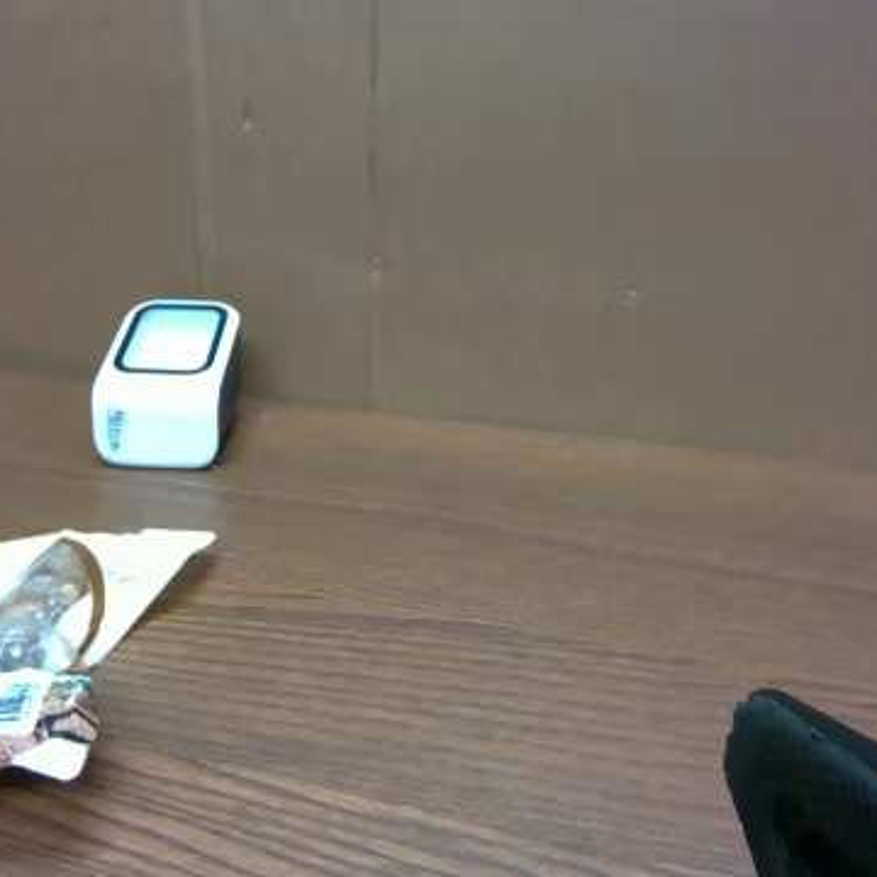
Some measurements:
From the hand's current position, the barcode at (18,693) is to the left.
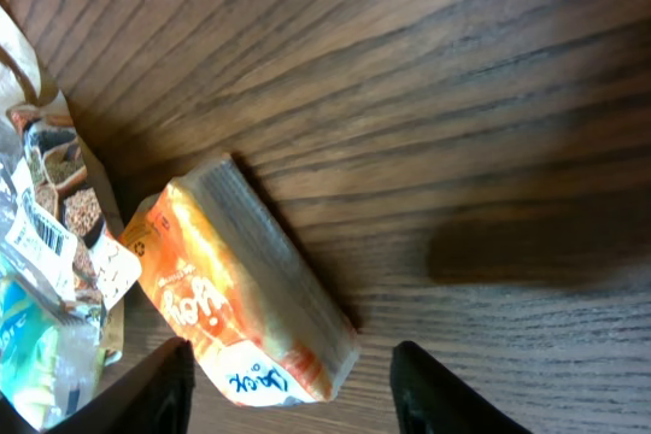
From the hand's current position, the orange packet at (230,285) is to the left.
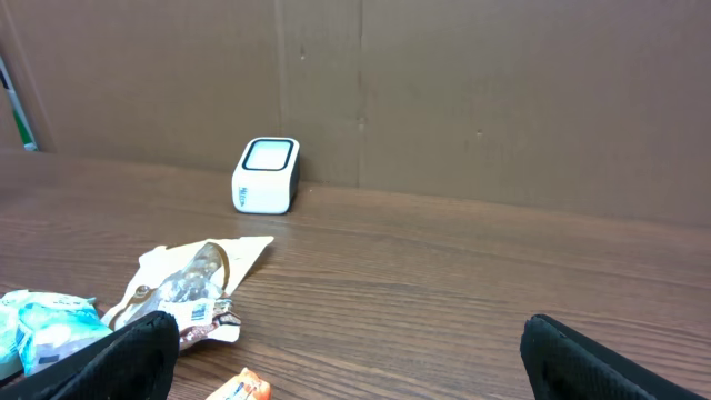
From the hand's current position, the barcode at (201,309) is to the left.
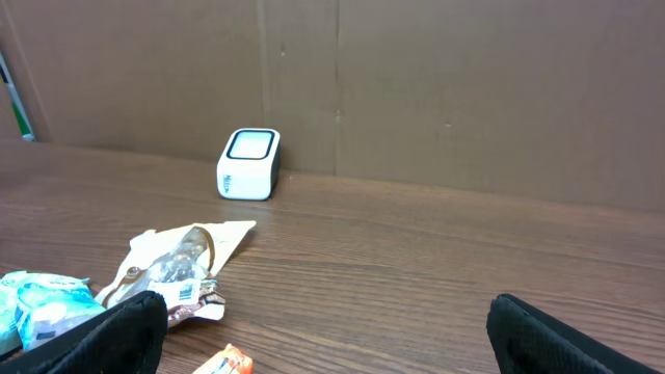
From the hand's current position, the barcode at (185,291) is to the left.
